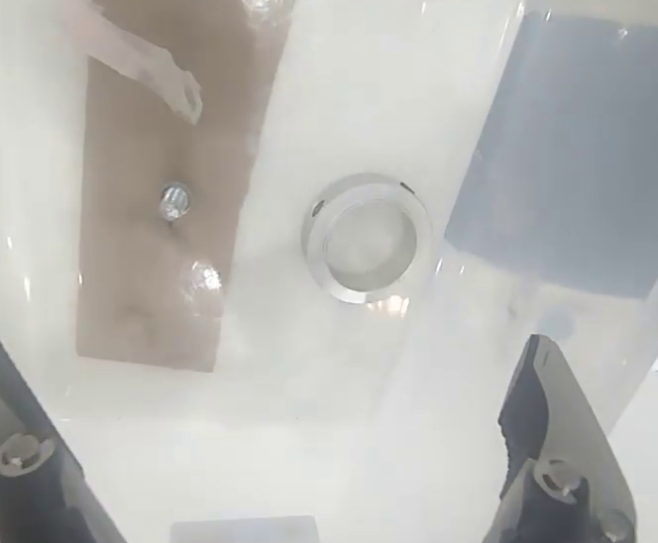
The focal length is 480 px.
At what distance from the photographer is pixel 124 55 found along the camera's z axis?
6.19 inches

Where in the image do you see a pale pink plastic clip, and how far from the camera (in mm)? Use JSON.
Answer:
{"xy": [141, 60], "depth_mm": 159}

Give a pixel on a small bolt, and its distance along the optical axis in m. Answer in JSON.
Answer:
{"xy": [172, 202], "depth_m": 0.177}

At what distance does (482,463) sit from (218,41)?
0.251 m

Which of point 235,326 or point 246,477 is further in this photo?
point 246,477

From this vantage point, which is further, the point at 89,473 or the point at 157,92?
the point at 89,473

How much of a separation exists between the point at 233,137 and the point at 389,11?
67 mm

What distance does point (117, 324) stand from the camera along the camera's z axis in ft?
0.647

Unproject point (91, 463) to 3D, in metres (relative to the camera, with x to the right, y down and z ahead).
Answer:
(-0.123, 0.099, 0.228)

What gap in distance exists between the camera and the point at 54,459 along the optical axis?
7.6cm

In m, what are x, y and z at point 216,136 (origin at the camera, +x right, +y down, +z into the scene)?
(-0.040, -0.048, 0.173)

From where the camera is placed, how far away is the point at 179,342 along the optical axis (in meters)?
0.206

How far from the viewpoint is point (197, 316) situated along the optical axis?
0.663 ft

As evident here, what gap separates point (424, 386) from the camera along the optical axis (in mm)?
237

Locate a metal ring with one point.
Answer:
(367, 249)

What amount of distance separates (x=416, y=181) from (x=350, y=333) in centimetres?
7.2

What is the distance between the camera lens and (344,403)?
0.235 metres

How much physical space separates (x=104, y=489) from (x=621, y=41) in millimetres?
309

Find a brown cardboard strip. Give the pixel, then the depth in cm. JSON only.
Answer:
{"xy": [198, 45], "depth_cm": 16.0}

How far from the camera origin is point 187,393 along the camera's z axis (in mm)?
218
